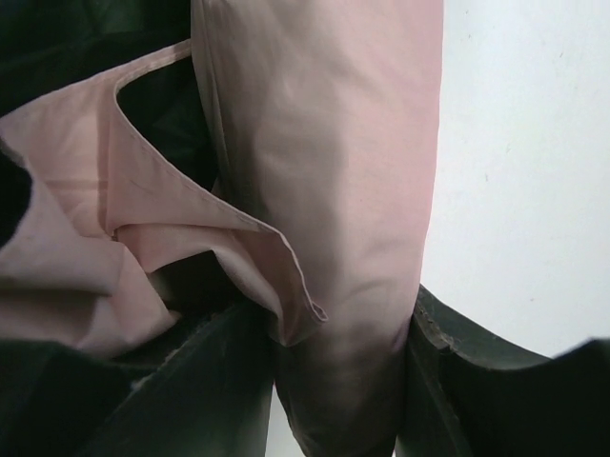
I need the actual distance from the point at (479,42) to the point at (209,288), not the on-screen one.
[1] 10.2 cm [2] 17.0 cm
[2] 17.0 cm
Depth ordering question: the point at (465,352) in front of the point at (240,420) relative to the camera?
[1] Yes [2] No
[1] Yes
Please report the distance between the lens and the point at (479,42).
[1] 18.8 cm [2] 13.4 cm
[1] 18.8 cm
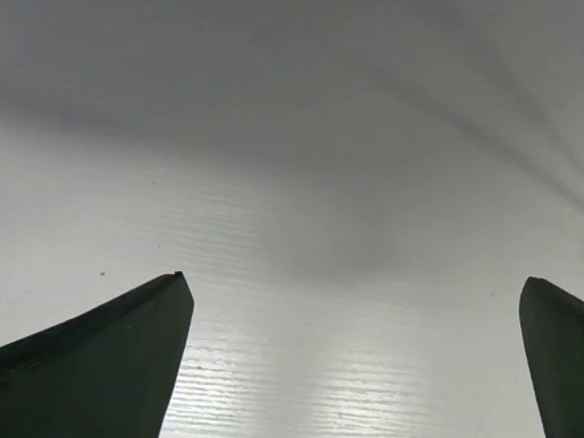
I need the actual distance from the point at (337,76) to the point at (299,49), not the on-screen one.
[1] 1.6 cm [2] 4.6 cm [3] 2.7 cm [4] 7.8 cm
[3] 2.7 cm
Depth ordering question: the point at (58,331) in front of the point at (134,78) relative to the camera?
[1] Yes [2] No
[1] Yes
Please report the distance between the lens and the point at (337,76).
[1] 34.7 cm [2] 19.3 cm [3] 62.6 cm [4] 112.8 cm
[1] 34.7 cm
